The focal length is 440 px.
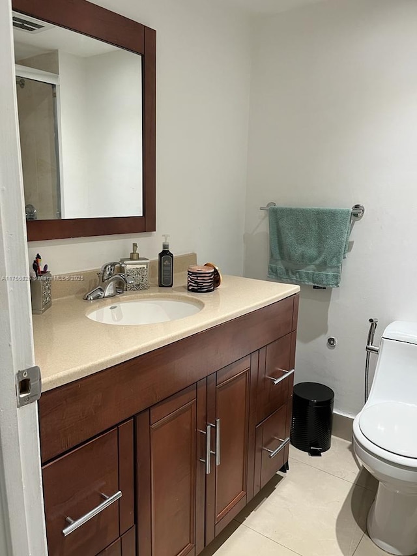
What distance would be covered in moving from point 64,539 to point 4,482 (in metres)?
0.37

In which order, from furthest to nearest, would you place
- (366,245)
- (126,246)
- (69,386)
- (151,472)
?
1. (366,245)
2. (126,246)
3. (151,472)
4. (69,386)

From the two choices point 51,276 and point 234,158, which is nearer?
point 51,276

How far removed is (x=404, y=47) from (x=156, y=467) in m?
1.95

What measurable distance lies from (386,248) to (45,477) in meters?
1.74

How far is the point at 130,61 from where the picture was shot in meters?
1.66

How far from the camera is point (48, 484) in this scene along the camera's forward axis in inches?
36.8

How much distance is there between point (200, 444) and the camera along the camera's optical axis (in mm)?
1395

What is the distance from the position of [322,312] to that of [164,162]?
1119mm

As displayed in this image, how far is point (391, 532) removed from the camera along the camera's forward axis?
1.63 metres

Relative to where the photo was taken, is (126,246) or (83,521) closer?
(83,521)

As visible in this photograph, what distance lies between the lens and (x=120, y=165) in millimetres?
1697

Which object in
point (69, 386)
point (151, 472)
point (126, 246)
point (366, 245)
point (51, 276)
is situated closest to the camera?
point (69, 386)

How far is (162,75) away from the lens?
71.3 inches

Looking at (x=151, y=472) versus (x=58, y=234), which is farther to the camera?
(x=58, y=234)

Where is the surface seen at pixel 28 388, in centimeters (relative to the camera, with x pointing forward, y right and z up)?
(73, -30, -18)

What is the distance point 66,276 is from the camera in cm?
157

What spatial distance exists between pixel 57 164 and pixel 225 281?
0.82 meters

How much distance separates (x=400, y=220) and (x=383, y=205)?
0.34 ft

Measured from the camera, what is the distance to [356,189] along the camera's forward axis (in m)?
2.12

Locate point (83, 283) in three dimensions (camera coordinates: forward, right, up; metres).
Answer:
(1.62, -0.46, -0.02)

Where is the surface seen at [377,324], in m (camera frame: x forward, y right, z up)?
(2.16, 0.83, -0.23)

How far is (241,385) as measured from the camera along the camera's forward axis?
1561 millimetres
